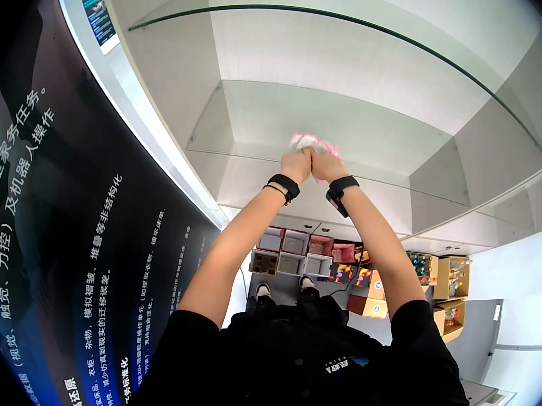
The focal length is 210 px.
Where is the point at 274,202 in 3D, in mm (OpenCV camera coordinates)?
(6, 0, 362)

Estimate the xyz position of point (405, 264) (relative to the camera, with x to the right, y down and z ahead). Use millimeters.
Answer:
(193, 90, 246)

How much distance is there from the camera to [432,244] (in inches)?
44.52

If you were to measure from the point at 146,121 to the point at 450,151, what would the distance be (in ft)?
3.540

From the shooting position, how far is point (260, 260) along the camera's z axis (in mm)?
1364

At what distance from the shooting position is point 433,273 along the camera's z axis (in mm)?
1243

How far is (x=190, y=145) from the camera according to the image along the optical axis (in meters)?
0.570

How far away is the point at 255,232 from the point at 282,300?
3.793ft

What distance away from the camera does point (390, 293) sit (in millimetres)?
247

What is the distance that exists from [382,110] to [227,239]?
2.300ft

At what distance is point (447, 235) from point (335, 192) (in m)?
0.970

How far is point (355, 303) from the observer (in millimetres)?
1234

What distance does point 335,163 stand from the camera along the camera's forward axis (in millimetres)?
415

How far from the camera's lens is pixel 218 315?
0.235 m

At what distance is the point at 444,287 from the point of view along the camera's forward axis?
1.155 meters

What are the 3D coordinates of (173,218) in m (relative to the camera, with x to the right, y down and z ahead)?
(-0.299, 0.047, 0.586)

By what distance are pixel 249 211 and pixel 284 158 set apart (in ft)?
0.570

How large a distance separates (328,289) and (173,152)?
119.2 cm
